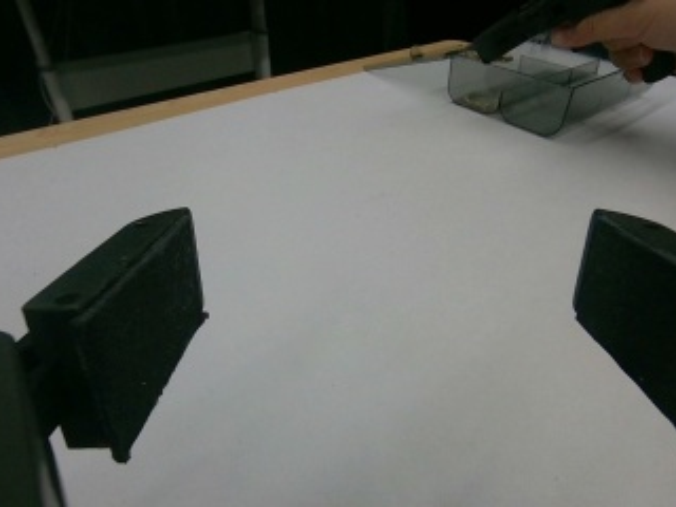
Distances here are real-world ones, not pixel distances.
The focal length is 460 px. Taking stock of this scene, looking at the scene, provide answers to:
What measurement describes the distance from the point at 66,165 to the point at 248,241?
0.180 metres

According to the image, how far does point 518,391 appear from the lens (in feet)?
0.607

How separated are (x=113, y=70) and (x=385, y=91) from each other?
1.478m

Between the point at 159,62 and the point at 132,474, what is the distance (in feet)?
5.876

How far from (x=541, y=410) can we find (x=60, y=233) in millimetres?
277

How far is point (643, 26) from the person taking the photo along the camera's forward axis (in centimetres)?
31.4

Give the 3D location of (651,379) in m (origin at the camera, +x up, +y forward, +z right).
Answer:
(-0.023, 0.079, 0.056)

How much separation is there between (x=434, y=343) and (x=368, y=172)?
16.6 centimetres

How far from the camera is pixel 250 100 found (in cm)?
45.8

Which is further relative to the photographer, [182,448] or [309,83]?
[309,83]

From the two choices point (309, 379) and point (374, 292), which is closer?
point (309, 379)

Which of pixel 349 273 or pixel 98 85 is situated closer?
pixel 349 273

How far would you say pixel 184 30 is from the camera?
1.789 meters

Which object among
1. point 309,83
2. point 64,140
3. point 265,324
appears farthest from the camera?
point 309,83

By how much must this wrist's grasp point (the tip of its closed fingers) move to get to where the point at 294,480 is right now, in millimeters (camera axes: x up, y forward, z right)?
(-83, 51, -24)

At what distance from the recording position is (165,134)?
1.290 ft

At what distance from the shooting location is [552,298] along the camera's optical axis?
0.749 ft

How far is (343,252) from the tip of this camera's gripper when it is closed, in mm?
154

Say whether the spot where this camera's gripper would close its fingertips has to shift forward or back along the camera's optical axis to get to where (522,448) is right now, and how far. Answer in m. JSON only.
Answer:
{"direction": "forward", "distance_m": 0.058}

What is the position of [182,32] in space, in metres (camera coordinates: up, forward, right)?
(0.852, 1.787, -0.597)

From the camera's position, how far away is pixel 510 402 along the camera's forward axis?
0.181 m

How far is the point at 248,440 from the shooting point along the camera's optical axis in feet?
0.562

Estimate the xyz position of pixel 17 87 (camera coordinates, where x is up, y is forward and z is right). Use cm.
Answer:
(55.5, 156.9, -106.9)

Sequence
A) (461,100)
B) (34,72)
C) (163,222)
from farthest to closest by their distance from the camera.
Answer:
1. (34,72)
2. (461,100)
3. (163,222)

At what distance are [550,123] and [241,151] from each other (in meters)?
0.257

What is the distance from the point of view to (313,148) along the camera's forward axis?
371mm

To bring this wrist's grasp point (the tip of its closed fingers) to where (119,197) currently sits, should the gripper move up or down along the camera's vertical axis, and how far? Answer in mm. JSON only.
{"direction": "up", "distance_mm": 33}
